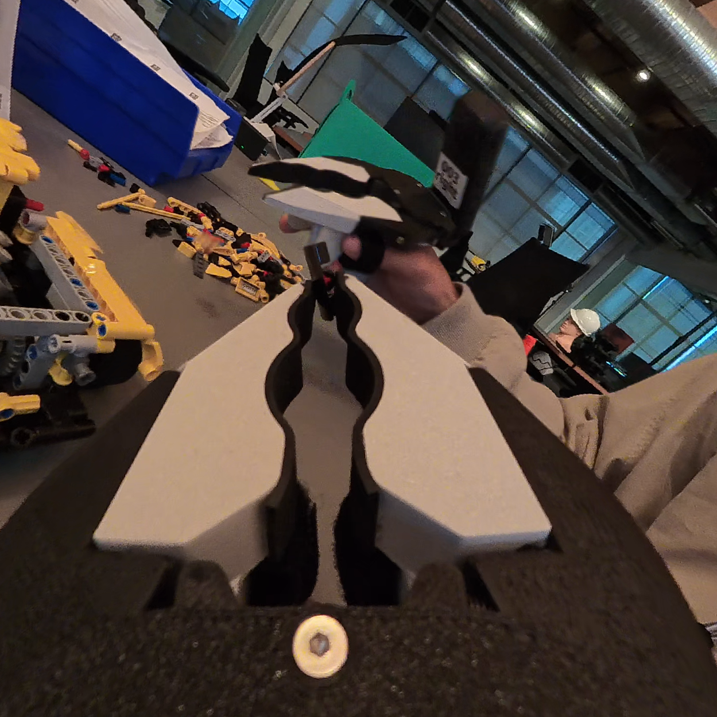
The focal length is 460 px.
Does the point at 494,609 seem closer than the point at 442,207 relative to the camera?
Yes

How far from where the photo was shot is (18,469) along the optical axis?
17.2 cm

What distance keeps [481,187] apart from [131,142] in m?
0.356

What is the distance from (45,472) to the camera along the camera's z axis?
0.178m

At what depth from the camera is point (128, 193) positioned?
0.425 metres

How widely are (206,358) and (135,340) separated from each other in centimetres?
12.6

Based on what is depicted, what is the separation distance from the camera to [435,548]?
0.225ft

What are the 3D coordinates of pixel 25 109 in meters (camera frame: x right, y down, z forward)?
(-0.320, -0.240, 0.407)

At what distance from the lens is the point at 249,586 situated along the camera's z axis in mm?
200

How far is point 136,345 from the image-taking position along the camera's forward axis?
206 mm

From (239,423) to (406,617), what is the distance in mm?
42

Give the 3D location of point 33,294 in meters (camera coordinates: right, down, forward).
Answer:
(-0.150, -0.030, 0.202)

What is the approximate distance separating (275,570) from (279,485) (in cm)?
16.6

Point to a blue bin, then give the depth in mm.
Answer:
[113, 96], 428 mm

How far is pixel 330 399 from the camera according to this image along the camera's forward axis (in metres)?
0.393

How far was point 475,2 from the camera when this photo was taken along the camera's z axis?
4732 mm
